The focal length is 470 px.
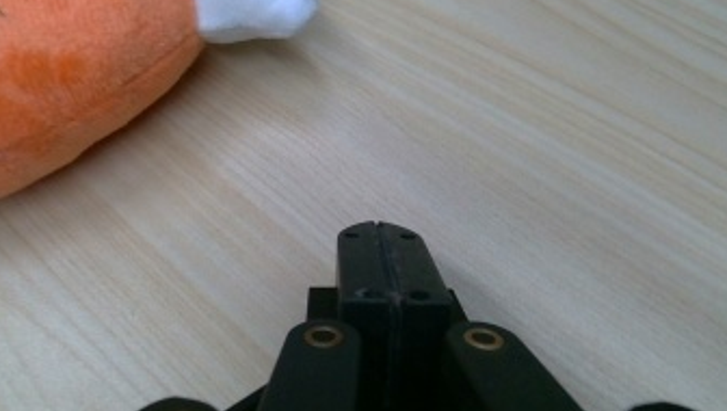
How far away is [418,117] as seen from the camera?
0.148 meters

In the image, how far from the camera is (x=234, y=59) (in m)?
0.155

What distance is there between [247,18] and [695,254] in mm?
138

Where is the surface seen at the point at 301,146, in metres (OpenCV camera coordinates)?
(-0.019, -0.018, 0.142)

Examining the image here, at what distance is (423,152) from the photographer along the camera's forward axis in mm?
143

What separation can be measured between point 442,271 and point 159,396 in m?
0.080

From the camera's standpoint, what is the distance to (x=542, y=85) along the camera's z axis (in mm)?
154

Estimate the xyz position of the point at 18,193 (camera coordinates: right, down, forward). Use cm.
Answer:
(-10.4, -0.4, 13.3)

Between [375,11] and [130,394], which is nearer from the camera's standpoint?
[130,394]

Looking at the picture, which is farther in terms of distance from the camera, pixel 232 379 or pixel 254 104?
pixel 254 104

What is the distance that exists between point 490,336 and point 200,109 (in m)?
0.115

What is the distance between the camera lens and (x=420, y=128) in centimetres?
14.6

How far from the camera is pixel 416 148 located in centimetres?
14.4

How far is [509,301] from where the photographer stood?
0.126 meters

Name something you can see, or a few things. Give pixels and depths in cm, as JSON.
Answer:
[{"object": "plush toy", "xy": [11, 72], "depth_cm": 10.2}]

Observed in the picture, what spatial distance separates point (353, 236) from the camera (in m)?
0.096

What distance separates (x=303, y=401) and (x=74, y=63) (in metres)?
0.100

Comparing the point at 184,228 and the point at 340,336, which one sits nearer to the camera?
the point at 340,336
